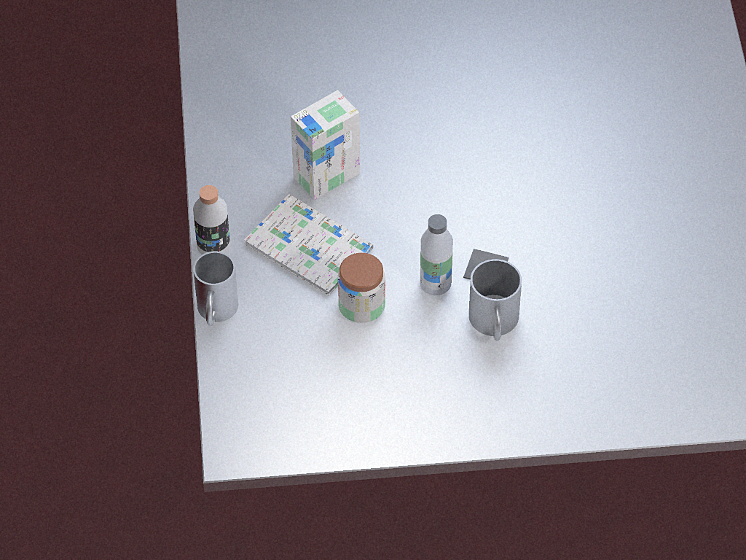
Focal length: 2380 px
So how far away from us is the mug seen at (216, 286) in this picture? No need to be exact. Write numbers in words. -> Twelve feet
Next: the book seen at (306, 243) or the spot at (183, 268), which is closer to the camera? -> The book seen at (306, 243)
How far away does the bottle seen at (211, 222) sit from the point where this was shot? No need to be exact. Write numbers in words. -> Thirteen feet
